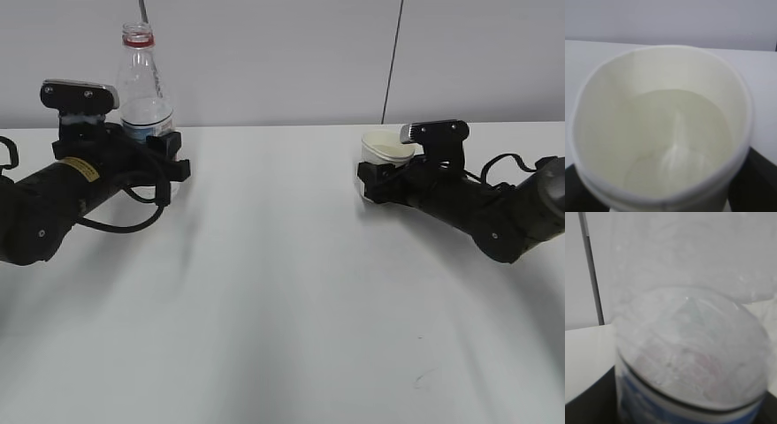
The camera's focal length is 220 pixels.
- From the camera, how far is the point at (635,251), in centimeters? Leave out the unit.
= 30.5
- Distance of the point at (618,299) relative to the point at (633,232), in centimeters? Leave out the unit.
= 10.3
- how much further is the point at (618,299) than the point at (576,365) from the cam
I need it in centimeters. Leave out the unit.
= 4.8
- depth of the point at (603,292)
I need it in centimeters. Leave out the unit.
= 33.6
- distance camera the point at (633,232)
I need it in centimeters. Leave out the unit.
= 29.4
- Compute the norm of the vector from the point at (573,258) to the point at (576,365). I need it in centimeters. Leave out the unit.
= 14.4
